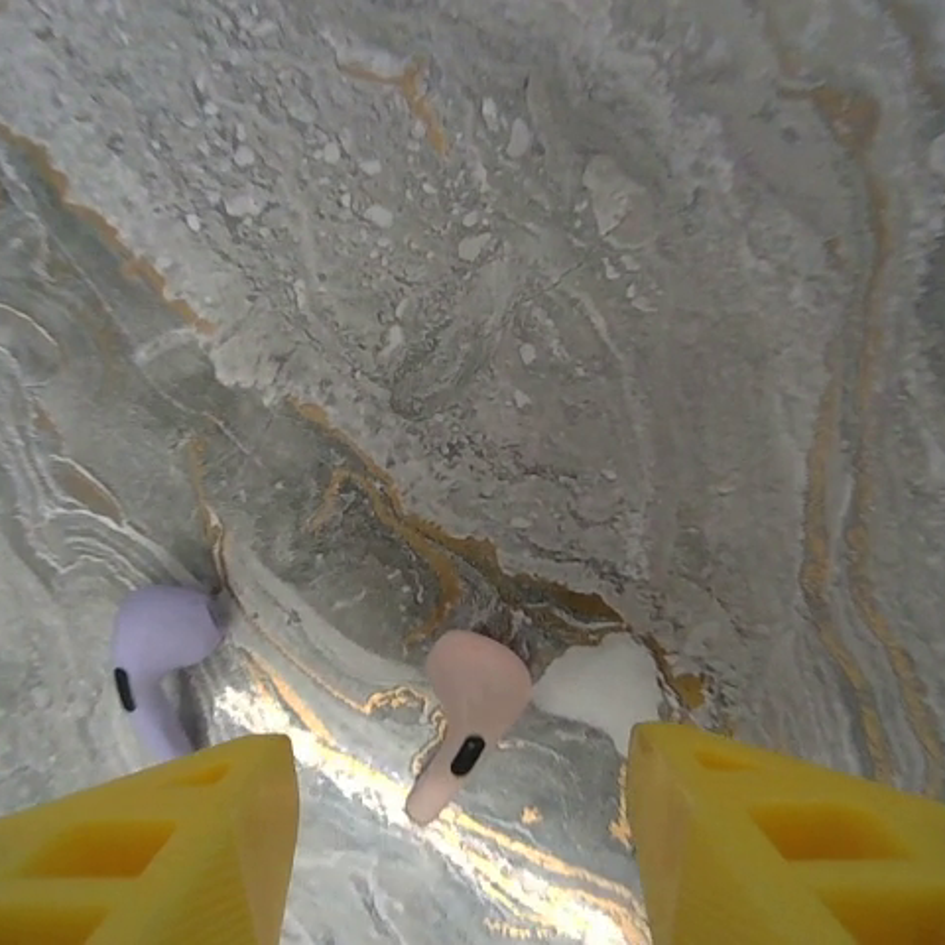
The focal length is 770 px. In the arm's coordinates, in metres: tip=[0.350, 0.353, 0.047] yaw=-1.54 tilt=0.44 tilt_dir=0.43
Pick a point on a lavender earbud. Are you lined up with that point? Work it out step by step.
Lavender earbud: at (160, 650)
Where the gripper would land: (486, 708)
Error right in the picture ≈ -0.051 m
Error up in the picture ≈ 0.008 m
Picture right, in the arm's axes = (cos(yaw), sin(yaw)) = (cos(-1.54), sin(-1.54)) = (0.031, -1.000)
Picture up, in the arm's axes = (-sin(yaw), cos(yaw)) = (1.000, 0.031)
Move = error right × picture right + error up × picture up = -0.051 × (0.031, -1.000) + 0.008 × (1.000, 0.031) = (0.006, 0.051) m
Goal = tip + move = (0.350, 0.353) + (0.006, 0.051) = (0.356, 0.404) m
Distance to move = √(0.006² + 0.051²) = 0.051 m
Lined up (within 0.02 m)? 0.051 ≥ 0.02, so no
